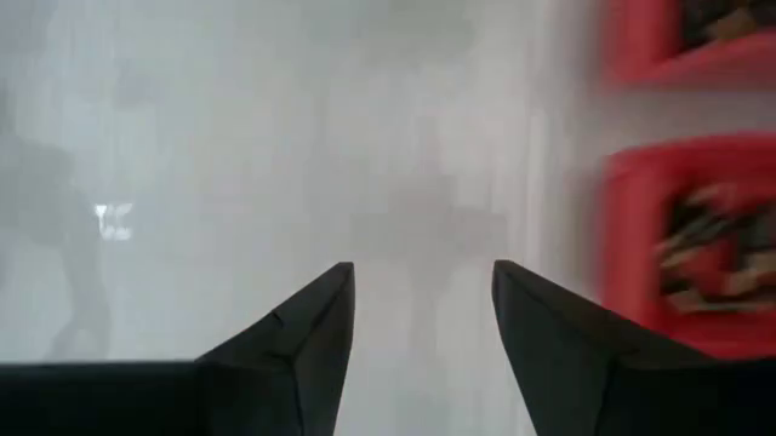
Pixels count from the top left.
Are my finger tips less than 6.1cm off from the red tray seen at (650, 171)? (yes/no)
No.
